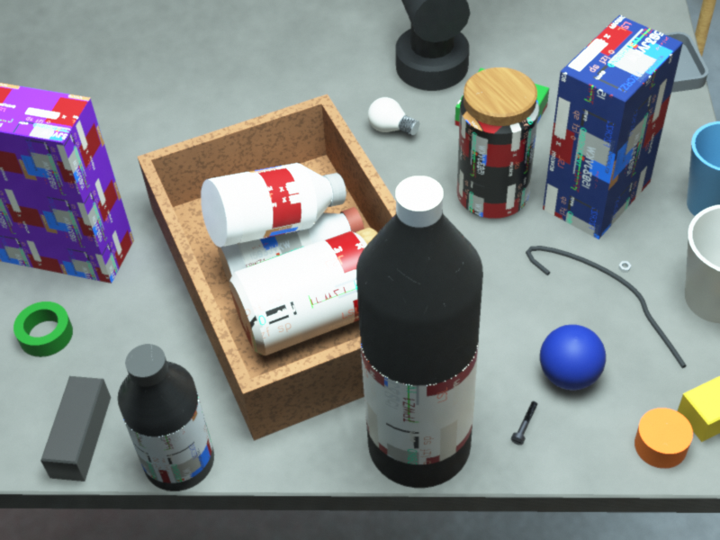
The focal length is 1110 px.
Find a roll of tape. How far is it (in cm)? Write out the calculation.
Position in the image: (49, 340)
Endpoints: (18, 341), (67, 317)
Apparent size = sqrt((67 - 18)**2 + (341 - 317)**2) = 55 px
True size ~ 4.8 cm
Depth = focal length * true size / apparent size = 1110 * 4.8 / 55 = 96.9 cm
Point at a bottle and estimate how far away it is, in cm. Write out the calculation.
Position in the image: (165, 420)
Endpoints: (128, 429), (200, 405)
Apparent size = sqrt((200 - 128)**2 + (429 - 405)**2) = 76 px
True size ~ 5.8 cm
Depth = focal length * true size / apparent size = 1110 * 5.8 / 76 = 84.7 cm
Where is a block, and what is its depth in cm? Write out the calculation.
Position in the image: (76, 428)
Endpoints: (60, 479), (91, 378)
Apparent size = sqrt((91 - 60)**2 + (479 - 378)**2) = 106 px
True size ~ 8.9 cm
Depth = focal length * true size / apparent size = 1110 * 8.9 / 106 = 93.2 cm
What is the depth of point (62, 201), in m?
0.985
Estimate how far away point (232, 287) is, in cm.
98.2
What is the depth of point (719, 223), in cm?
99.9
